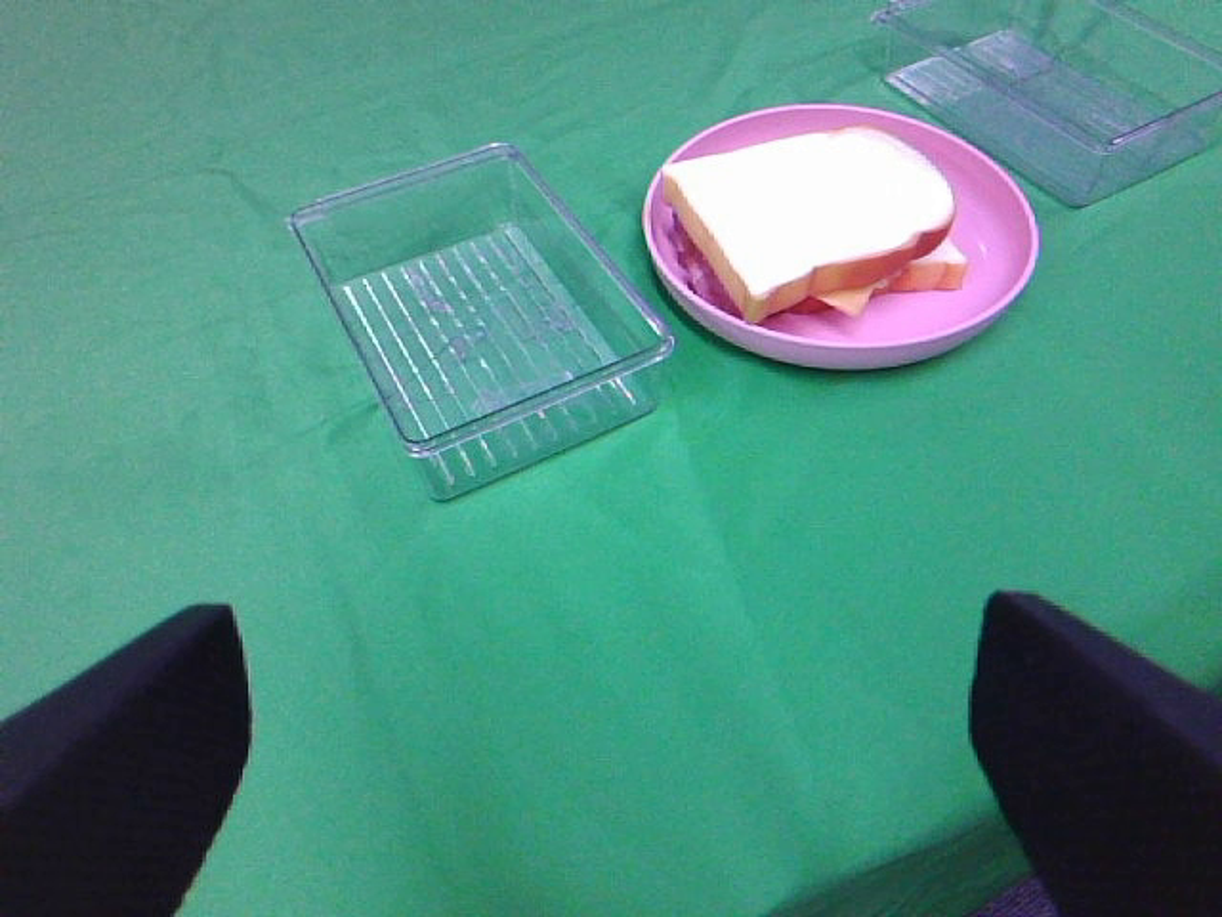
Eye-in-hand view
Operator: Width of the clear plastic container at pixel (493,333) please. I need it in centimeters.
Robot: 13.7 cm.
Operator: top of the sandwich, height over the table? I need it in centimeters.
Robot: 4.6 cm.
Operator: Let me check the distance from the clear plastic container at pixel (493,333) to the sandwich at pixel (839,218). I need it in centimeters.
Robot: 19.5 cm.
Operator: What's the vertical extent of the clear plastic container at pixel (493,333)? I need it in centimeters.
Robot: 4.7 cm.
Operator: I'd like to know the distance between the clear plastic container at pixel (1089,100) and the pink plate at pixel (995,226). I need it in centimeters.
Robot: 18.1 cm.
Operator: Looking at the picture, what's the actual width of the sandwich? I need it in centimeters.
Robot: 13.9 cm.
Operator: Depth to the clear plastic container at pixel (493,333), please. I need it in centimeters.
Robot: 51.0 cm.
